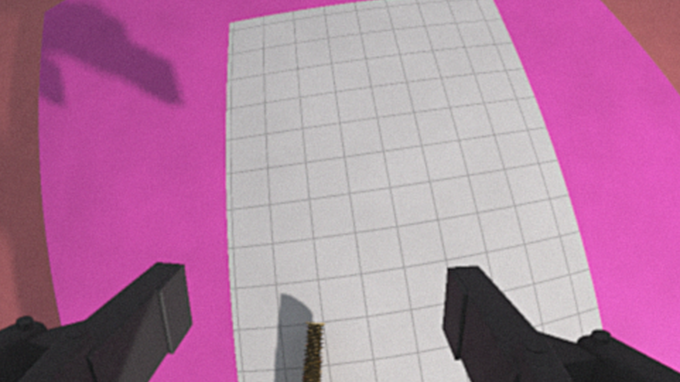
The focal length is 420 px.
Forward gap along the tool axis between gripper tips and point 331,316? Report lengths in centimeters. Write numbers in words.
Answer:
Ten centimetres
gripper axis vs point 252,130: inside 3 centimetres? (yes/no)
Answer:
No
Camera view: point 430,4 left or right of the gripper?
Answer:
Right
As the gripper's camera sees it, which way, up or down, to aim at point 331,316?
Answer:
Down
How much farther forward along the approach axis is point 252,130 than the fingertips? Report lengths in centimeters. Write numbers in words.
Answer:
Seventeen centimetres
